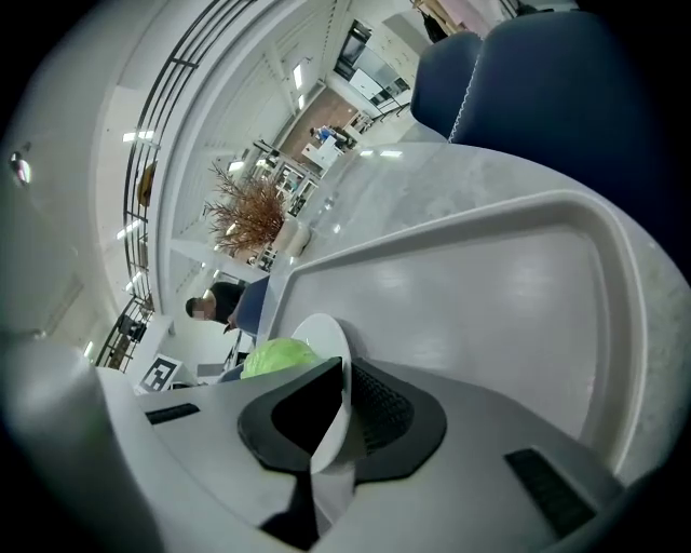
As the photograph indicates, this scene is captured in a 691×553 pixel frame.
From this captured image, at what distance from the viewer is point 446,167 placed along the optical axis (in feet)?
0.46

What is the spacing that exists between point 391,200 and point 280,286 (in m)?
0.44

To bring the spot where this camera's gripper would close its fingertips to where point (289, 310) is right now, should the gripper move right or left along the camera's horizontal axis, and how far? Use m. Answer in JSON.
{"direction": "left", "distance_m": 0.100}

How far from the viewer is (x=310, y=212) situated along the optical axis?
0.61 m

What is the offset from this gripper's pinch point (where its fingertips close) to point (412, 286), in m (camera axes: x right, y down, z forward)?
(0.055, -0.049, 0.007)

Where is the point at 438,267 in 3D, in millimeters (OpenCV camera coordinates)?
(62, -10, 102)

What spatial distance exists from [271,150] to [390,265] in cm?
250.6

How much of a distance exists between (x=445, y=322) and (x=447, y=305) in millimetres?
10

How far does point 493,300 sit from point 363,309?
0.330 feet

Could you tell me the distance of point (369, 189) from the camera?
26.4 centimetres

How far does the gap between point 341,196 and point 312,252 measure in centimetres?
15.6

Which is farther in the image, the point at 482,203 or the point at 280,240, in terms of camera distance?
the point at 280,240

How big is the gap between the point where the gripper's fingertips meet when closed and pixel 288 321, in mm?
200

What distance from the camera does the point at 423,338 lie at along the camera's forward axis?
9.3 cm

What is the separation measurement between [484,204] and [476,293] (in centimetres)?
7.6

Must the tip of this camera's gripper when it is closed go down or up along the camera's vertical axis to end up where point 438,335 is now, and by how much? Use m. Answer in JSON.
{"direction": "up", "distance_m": 0.021}

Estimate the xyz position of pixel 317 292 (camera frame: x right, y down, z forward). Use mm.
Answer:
(-41, 15, 234)

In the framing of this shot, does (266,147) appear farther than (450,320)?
Yes

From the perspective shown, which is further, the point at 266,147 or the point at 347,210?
the point at 266,147

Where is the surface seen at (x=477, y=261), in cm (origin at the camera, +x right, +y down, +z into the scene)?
(7.7, -1.2, 8.1)

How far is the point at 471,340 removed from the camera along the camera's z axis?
0.07 m

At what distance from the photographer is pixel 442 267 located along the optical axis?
10.0cm

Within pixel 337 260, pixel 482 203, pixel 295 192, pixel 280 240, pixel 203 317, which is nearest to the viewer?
pixel 482 203

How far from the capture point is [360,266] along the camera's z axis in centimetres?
17.3

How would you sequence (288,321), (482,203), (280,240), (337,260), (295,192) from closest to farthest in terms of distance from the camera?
(482,203)
(337,260)
(288,321)
(280,240)
(295,192)

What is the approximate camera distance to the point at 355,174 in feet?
1.19

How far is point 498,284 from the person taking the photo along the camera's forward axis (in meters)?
0.07
